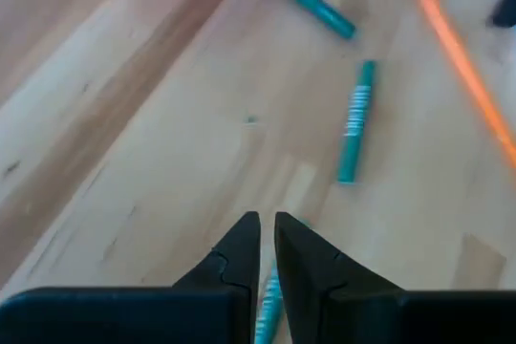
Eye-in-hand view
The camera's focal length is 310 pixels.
Input: Starting at the orange pencil located at 447,36 and applying the offset to the green crayon located at 360,96 twice, on which side of the green crayon located at 360,96 do you land, left or right?
Output: left
Input: Which side of centre would the dark green pen located at 348,29 appear on in a copy of this photo wrongly mirrored left-to-right once, left or right?
Output: left
Input: If the gripper were lined up over the dark green pen located at 348,29 but meant to reach the orange pencil located at 447,36, which way should it shift in the image, right or left?
Output: right
Input: Relative to the gripper, which way, right or left in the camera view, is the green crayon located at 360,96's sideways misalignment?
Output: right
